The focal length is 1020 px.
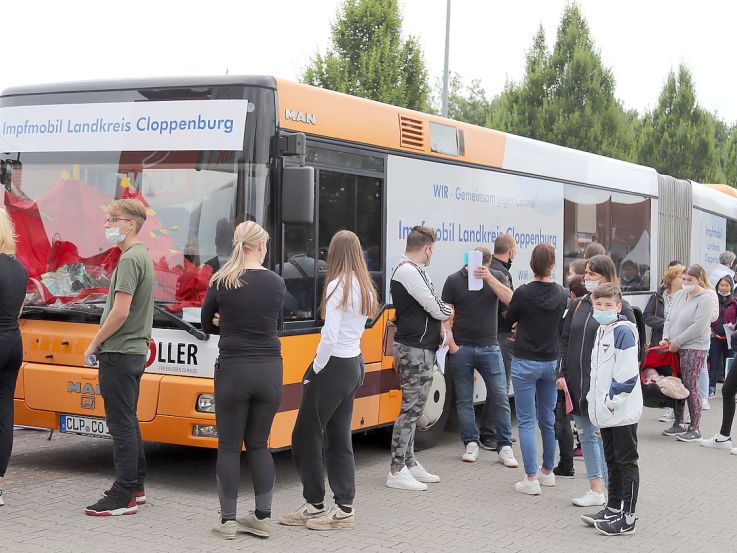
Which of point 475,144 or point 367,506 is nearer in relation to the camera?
point 367,506

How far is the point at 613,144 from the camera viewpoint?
3671 cm

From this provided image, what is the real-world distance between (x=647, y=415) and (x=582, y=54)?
89.2ft

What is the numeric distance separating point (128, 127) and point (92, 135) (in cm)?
32

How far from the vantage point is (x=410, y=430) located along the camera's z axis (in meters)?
7.58

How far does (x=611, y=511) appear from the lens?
6.58m

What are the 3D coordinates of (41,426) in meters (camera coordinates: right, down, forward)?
(-2.34, 1.07, 7.29)

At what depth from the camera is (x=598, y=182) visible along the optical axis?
12.1 meters

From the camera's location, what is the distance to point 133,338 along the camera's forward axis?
6228 mm

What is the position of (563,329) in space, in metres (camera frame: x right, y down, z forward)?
(1.44, 0.39, 7.57)

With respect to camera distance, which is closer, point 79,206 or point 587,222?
point 79,206

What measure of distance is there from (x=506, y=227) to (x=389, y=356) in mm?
2460

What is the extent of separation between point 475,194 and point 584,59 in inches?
1166

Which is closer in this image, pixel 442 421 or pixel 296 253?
pixel 296 253

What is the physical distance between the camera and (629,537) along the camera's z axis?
21.3 ft

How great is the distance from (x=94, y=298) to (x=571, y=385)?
3.39 m

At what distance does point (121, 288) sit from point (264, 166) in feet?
4.34

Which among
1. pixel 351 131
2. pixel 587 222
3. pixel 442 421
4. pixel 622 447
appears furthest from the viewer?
pixel 587 222

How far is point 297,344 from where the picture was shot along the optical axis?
23.2ft

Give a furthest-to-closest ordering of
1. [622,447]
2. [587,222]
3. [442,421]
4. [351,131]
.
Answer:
1. [587,222]
2. [442,421]
3. [351,131]
4. [622,447]

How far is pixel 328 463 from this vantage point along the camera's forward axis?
21.1ft

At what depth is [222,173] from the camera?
6836 millimetres

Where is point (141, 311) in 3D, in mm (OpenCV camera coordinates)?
(-1401, 216, 6291)
